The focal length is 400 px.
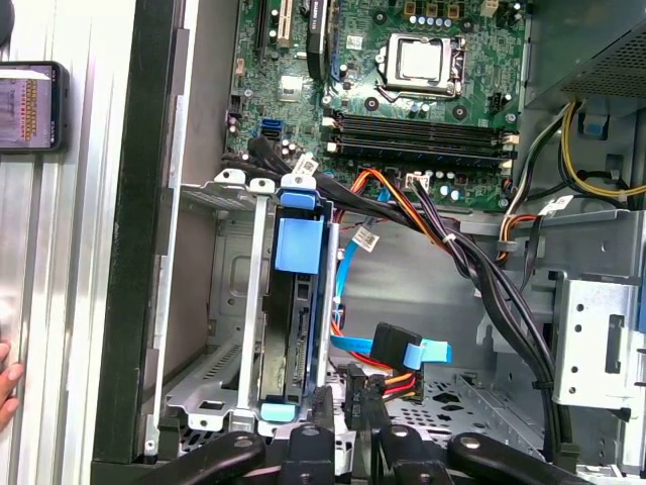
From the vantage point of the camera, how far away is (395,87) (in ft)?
1.107

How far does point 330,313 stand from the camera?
21.1 centimetres

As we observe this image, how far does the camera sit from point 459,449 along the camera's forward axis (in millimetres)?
104

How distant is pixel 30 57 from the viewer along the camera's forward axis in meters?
0.357

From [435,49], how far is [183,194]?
9.55 inches

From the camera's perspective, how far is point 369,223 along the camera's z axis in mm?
302

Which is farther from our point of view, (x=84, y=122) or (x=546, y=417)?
(x=84, y=122)

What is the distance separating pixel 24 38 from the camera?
0.358 meters

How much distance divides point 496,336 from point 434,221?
9.8 centimetres

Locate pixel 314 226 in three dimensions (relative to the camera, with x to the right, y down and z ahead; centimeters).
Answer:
(-0.4, -1.0, 19.9)

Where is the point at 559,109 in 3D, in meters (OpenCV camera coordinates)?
(0.204, -0.118, 0.341)

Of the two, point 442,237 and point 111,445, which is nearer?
point 111,445

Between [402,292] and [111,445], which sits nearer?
[111,445]

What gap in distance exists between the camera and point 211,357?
11.65 inches

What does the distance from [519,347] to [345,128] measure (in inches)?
8.12

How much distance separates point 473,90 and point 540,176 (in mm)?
94

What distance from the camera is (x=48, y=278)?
358 mm
